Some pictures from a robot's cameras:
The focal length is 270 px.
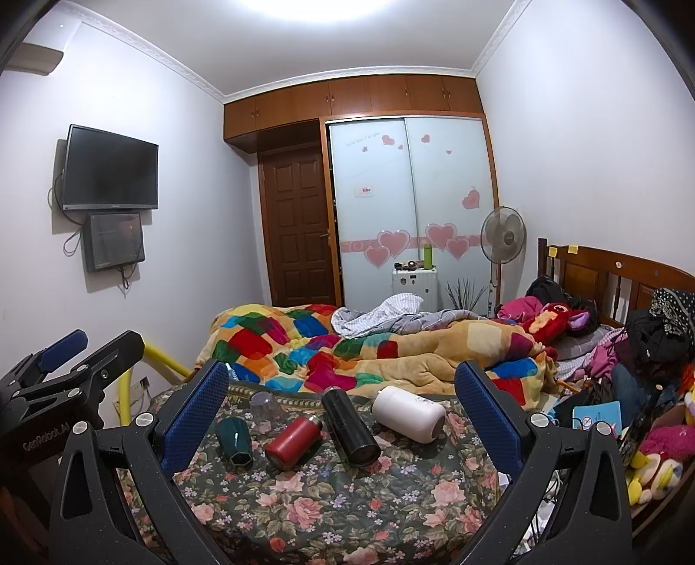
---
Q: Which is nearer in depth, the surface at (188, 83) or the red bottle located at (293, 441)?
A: the red bottle located at (293, 441)
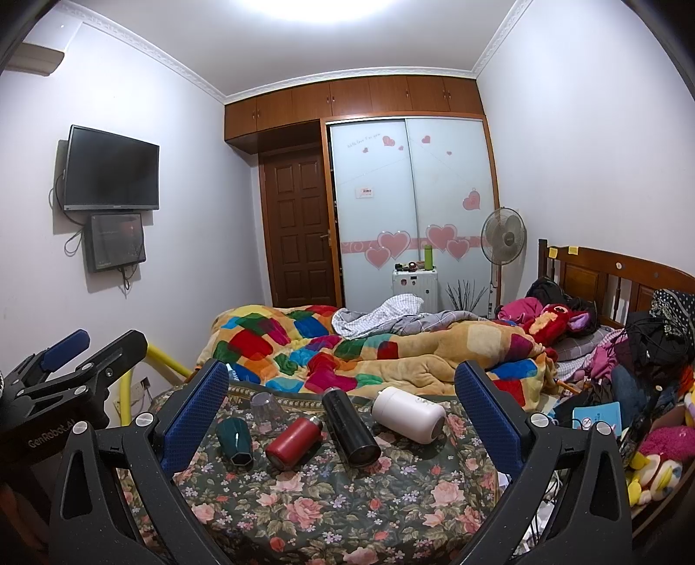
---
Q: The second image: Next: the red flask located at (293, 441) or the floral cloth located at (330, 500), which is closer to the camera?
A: the floral cloth
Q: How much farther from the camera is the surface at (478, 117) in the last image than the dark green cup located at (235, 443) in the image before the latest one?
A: 148.2 centimeters
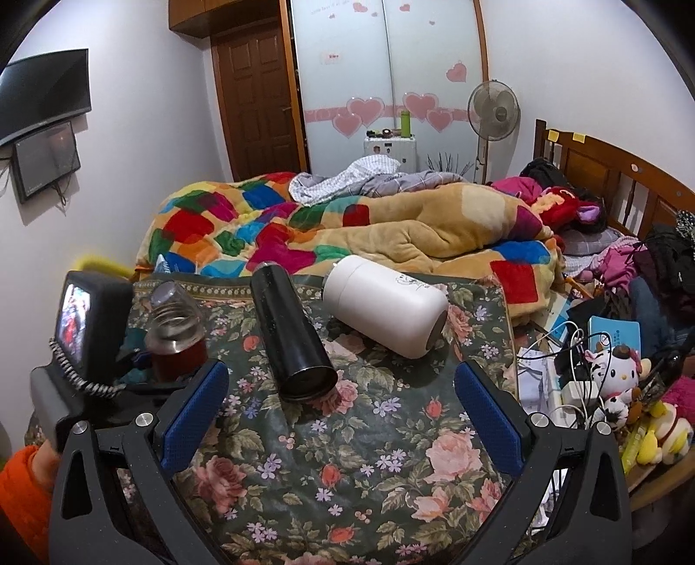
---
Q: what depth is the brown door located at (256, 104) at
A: 215.9 centimeters
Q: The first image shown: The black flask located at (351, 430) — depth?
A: 43.3 centimeters
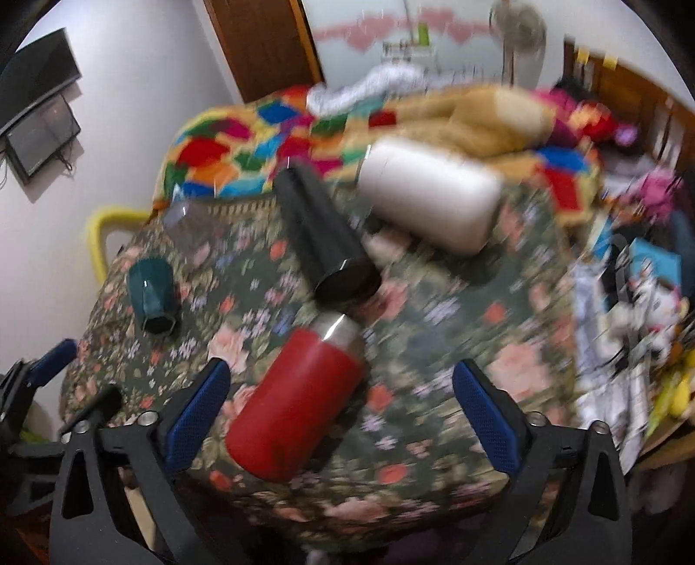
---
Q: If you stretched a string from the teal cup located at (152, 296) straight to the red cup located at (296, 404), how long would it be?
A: 22.9 centimeters
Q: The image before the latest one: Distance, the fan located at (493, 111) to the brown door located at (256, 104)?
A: 216.1 centimeters
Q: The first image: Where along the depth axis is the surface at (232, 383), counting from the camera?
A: 79.8 centimeters
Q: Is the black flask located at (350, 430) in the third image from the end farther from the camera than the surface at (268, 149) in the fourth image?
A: no
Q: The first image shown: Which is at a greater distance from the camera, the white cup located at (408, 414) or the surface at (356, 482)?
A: the white cup located at (408, 414)
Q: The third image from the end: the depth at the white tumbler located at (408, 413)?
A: 44.3 centimeters
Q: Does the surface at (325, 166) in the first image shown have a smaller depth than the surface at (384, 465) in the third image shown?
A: no
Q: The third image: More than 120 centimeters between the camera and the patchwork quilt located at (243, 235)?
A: no
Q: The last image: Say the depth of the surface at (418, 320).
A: 22.3 centimeters
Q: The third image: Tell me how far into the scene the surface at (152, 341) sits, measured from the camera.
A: 21.2 centimeters
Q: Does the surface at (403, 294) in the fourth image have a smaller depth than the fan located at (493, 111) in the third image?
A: yes
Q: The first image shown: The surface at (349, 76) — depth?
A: 196.6 centimeters
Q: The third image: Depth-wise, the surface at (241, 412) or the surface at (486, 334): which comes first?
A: the surface at (241, 412)
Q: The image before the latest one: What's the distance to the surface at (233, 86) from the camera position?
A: 201.2 centimeters
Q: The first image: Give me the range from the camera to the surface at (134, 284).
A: 123.9 centimeters
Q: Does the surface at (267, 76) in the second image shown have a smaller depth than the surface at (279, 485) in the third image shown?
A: no
